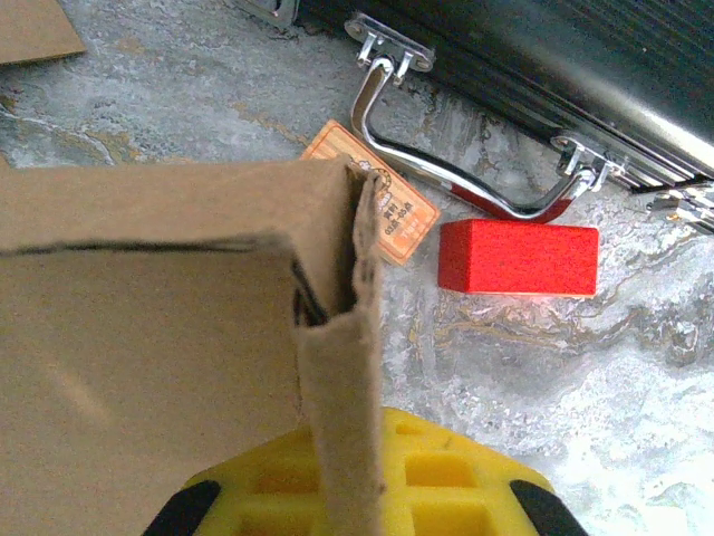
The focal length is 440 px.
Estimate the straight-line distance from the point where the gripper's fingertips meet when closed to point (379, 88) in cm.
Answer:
12.5

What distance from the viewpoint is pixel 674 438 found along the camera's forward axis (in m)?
0.231

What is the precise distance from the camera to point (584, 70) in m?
0.145

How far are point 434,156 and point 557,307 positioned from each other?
3.81 inches

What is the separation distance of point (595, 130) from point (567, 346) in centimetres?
10.5

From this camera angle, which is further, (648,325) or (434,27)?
(648,325)

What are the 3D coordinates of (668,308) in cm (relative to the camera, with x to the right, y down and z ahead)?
(16.4, 2.1, 22.8)

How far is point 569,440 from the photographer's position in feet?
0.711

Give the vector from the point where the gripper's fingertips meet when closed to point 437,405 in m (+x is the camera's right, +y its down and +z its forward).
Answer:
(0.036, 0.028, 0.108)

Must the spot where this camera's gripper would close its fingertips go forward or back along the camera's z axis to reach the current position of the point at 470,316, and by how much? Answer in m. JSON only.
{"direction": "forward", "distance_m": 0.110}

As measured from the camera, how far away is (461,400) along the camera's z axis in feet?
0.667

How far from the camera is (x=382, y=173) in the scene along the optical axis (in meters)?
0.177

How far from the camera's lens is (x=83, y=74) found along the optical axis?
0.165m

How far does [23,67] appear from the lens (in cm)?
16.0

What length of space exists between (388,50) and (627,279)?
0.165 m

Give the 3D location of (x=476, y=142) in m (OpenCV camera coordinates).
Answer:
(0.055, -0.058, 0.201)

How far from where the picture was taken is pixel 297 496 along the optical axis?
0.060m

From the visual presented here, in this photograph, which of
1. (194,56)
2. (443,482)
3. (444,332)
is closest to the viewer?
(443,482)

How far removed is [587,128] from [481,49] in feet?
0.179

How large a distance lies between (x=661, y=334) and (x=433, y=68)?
182 mm

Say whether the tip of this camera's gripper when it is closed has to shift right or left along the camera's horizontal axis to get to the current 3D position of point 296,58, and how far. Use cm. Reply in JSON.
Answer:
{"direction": "left", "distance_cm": 2.7}

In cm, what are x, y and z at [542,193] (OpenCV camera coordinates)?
(8.9, -3.6, 21.0)

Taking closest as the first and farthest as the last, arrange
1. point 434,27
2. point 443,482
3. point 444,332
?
point 443,482
point 434,27
point 444,332

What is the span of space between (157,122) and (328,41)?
0.257 feet

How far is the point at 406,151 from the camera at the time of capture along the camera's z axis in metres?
0.184

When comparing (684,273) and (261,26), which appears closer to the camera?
(261,26)

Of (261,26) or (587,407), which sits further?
(587,407)
